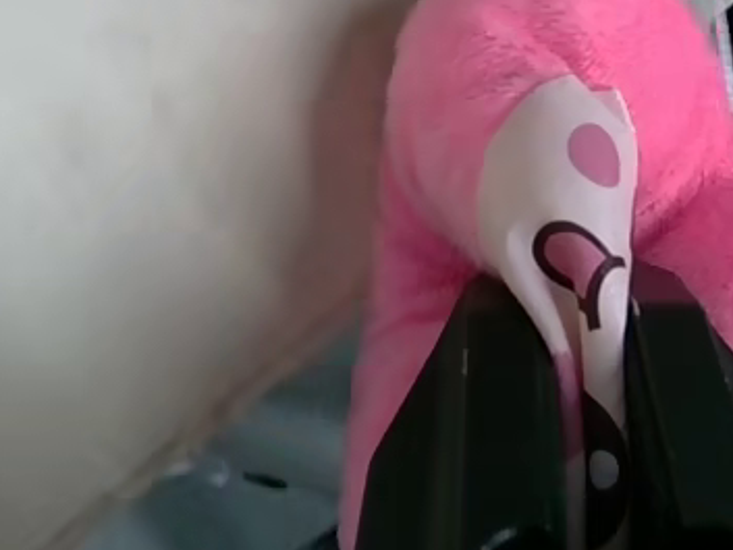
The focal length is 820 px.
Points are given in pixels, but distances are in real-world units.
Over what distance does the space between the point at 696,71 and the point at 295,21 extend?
5.1 cm

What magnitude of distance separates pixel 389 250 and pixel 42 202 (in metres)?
0.036

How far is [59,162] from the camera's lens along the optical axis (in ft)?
0.288

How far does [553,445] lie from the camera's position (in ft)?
0.206

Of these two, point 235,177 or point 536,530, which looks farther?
point 235,177

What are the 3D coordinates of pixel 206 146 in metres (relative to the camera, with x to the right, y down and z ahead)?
(-0.018, -0.015, 0.096)

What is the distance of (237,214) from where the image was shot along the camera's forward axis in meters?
0.099

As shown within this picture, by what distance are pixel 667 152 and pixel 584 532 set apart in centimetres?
4.9

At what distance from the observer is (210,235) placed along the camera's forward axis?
0.097 m

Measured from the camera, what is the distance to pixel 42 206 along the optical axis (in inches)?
3.45

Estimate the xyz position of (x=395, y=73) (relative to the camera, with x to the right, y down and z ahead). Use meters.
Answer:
(0.003, -0.024, 0.095)

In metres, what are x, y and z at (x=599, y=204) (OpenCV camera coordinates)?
(0.021, -0.006, 0.074)

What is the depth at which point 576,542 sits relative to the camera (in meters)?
0.069

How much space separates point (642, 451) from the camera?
0.207 feet

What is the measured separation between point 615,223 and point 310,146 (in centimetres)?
4.2

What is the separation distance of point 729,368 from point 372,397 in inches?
1.48

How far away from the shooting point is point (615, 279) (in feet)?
0.239

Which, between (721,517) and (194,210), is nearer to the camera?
(721,517)

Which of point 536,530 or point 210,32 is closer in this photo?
point 536,530

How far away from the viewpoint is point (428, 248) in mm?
92
